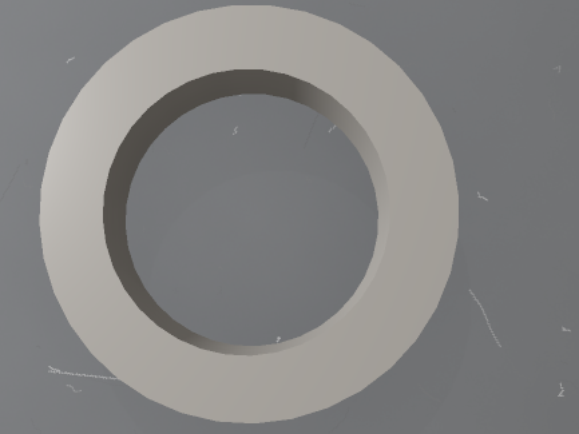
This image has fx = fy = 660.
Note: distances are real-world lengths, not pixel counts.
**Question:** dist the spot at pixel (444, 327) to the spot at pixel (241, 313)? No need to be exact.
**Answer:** Roughly 2 inches in a straight line.

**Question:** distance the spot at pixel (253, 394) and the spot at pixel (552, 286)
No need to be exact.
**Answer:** I'd say 4 inches.

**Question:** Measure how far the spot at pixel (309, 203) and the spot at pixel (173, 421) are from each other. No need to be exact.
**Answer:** It comes to 3 inches.

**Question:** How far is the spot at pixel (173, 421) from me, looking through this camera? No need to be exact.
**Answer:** Roughly 8 inches from the viewpoint.

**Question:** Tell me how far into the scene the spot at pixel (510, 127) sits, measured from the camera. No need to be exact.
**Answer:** I'd estimate 8 inches.

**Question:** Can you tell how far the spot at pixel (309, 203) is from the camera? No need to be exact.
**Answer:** Estimated at 8 inches.

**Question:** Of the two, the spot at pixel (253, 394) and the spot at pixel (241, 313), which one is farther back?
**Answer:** I'd go with the spot at pixel (241, 313).

